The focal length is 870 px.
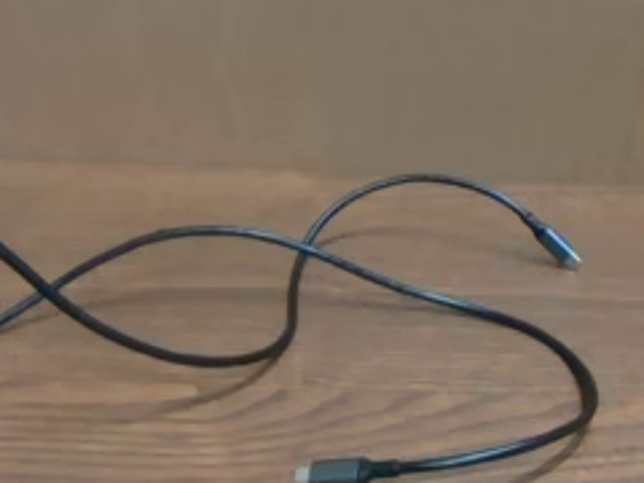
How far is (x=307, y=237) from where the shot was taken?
20.41 inches

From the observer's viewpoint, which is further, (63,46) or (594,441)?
(63,46)

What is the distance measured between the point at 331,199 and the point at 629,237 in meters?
0.196

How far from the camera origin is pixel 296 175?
62.1 cm

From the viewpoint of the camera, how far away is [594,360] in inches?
16.41

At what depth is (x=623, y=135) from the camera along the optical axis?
0.590 meters

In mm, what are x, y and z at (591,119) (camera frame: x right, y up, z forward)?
(186, 85, 588)

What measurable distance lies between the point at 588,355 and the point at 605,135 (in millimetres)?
224

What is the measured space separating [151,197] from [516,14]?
0.264m

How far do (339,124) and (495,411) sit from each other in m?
0.282

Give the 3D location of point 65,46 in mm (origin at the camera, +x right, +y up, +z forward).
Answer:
(-164, 126, 607)

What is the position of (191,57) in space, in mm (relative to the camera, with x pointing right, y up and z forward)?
(-83, 120, 600)

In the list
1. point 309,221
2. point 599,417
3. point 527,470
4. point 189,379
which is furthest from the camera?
point 309,221

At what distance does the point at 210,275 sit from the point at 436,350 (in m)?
0.140

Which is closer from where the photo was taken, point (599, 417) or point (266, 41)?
point (599, 417)

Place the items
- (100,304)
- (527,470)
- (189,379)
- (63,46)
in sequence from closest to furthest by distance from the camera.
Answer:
(527,470) → (189,379) → (100,304) → (63,46)

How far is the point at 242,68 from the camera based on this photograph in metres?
0.600

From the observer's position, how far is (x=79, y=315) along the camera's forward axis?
1.422 ft

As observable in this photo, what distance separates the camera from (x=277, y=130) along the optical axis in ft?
2.025

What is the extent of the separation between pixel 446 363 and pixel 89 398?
0.163m

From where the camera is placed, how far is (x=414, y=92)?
1.949ft

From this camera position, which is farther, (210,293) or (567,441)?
(210,293)

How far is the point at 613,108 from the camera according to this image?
583 millimetres
